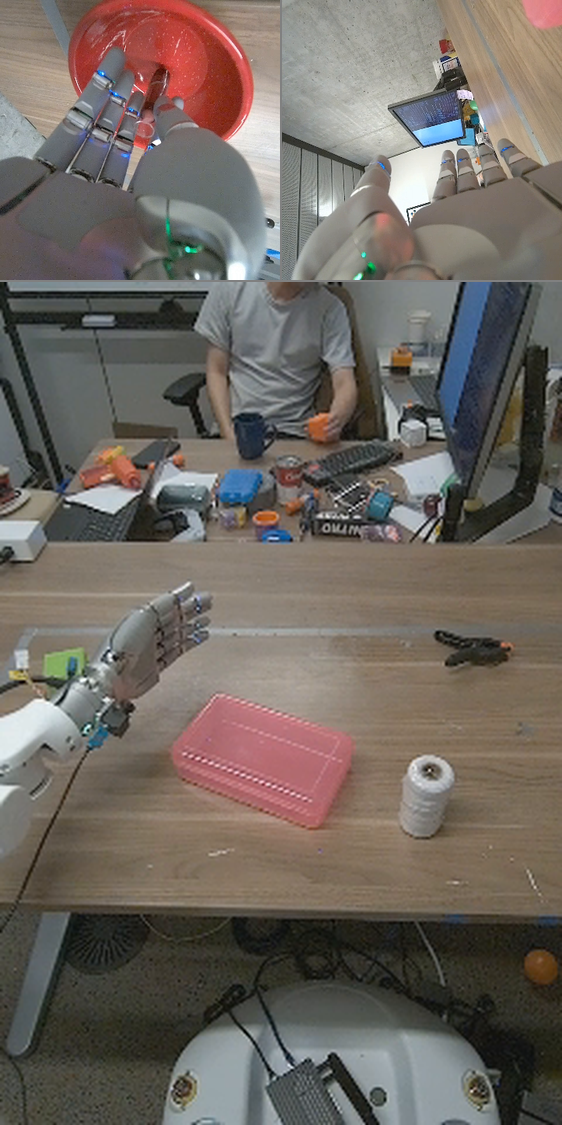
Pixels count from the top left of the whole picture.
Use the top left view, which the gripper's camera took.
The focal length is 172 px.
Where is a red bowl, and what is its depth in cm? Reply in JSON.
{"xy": [206, 54], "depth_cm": 16.2}
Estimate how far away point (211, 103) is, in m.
0.184
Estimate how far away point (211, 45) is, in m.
0.148
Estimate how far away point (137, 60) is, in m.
0.191
